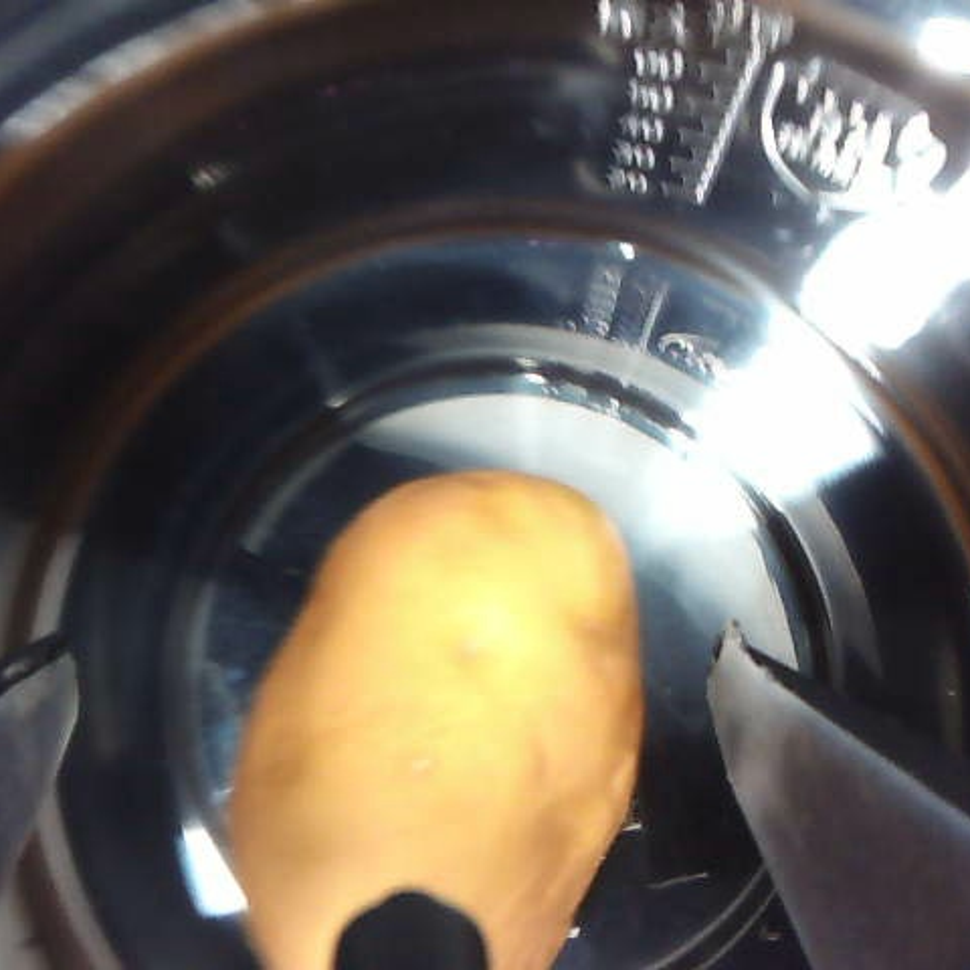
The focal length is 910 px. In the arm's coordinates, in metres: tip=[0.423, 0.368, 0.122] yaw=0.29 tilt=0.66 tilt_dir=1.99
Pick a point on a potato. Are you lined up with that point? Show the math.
Potato: at (441, 746)
Where the gripper would land, going straight down: (395, 658)
Offset right in the picture ~ 0.007 m
Offset up in the picture ~ -0.012 m
Picture right, in the arm's axes = (cos(yaw), sin(yaw)) = (cos(0.29), sin(0.29)) = (0.958, 0.286)
Picture up, in the arm's axes = (-sin(yaw), cos(yaw)) = (-0.286, 0.958)
Move = offset right * picture right + offset up * picture up = 0.007 * (0.958, 0.286) + (-0.012) * (-0.286, 0.958) = (0.010, -0.009) m
New position = tip + move = (0.423, 0.368) + (0.010, -0.009) = (0.433, 0.359) m
Length of the move = sqrt(0.010**2 + (-0.009)**2) = 0.013 m
Lined up (within 0.02 m)? 0.013 < 0.02, so yes
